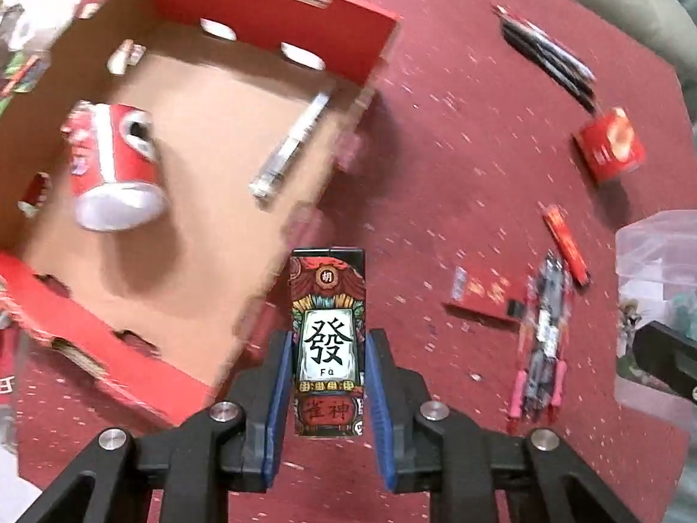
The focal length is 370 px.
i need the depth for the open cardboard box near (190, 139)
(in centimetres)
About 27.5 centimetres.
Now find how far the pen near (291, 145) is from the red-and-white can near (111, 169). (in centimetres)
About 13.3 centimetres.
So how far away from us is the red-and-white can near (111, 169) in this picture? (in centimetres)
About 19.8 centimetres.
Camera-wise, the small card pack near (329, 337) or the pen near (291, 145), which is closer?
The small card pack.
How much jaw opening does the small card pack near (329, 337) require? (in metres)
About 0.024 metres.
